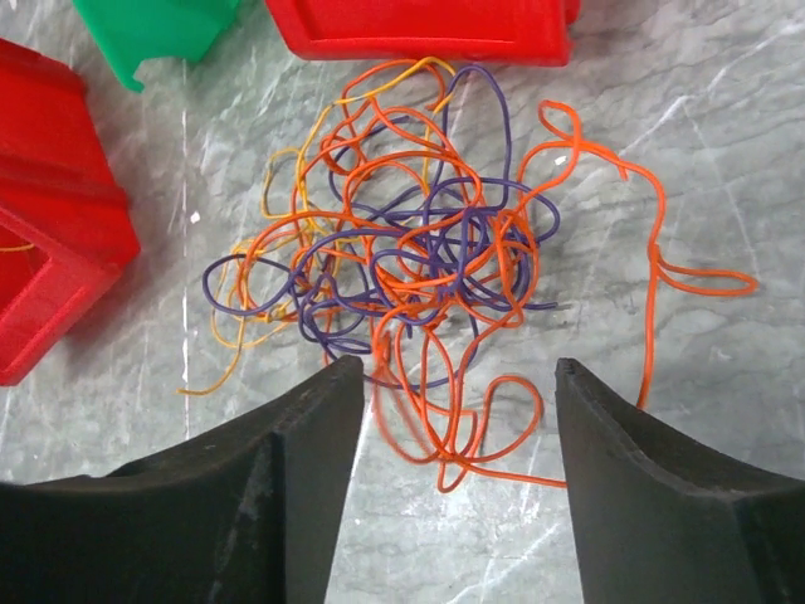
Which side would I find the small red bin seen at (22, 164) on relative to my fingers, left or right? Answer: My answer: left.
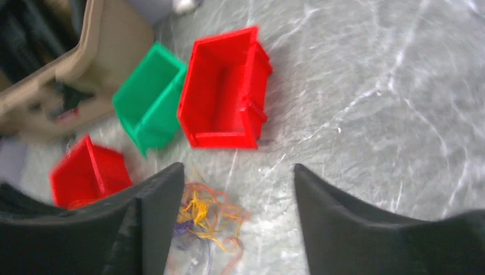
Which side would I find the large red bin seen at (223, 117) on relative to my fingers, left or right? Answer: My answer: left.
